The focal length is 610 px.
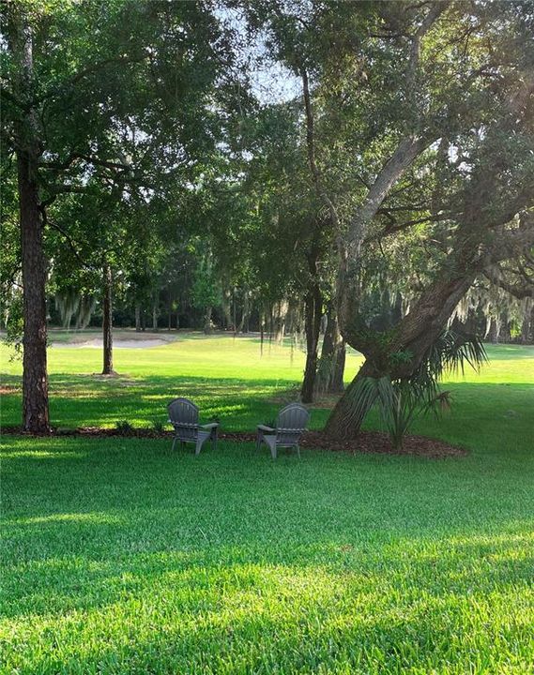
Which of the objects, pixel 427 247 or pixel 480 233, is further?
pixel 427 247

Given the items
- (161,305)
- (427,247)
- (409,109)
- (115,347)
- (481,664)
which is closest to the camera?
(481,664)

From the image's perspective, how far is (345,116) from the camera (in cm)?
887

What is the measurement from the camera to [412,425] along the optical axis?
12.7 meters

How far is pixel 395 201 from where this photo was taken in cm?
1211

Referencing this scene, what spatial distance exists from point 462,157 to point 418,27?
222 cm

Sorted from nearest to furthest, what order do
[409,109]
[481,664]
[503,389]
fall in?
[481,664] → [409,109] → [503,389]

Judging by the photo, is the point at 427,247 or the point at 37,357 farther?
the point at 427,247

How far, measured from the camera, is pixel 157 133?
9.05 m

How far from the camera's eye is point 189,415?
871 cm

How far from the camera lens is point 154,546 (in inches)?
160

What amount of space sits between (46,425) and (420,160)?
8.23m

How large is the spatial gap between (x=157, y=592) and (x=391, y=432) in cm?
687

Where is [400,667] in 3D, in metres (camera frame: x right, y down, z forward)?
(0.51, 1.27, 2.32)

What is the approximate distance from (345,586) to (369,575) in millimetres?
240

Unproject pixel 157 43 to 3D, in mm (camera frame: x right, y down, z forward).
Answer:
(-1428, -3827, 7902)

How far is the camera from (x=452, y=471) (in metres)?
7.98

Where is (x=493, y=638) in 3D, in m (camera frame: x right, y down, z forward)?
(0.95, 1.26, 2.54)

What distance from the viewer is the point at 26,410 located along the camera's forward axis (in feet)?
32.9

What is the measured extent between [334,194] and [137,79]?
3.43m

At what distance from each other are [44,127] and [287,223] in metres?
4.54

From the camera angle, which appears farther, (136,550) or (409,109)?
(409,109)

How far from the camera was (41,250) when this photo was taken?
9.87 m
